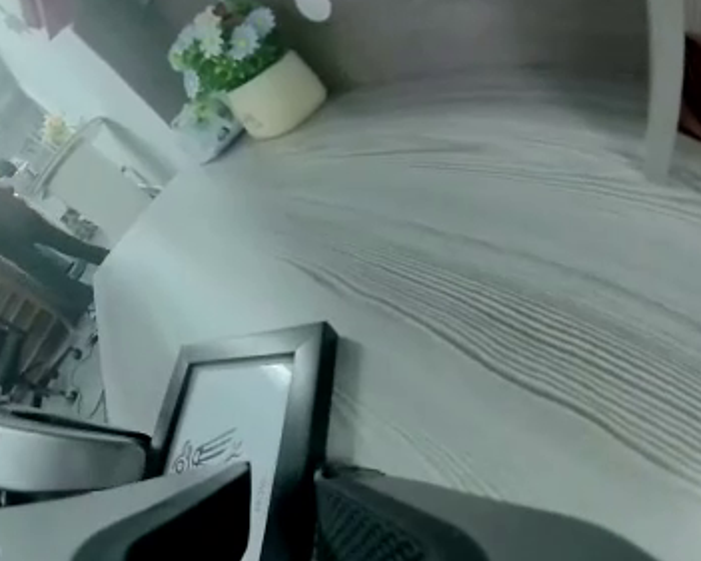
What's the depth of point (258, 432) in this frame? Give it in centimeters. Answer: It's 12.5 centimeters away.
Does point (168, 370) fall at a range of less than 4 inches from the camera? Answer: no
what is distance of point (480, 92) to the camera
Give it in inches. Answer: 9.2 inches or so.
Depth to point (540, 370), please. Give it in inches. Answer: 4.2 inches or so.
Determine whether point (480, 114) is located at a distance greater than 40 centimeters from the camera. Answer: no
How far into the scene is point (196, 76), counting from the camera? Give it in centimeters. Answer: 29.4 centimeters.
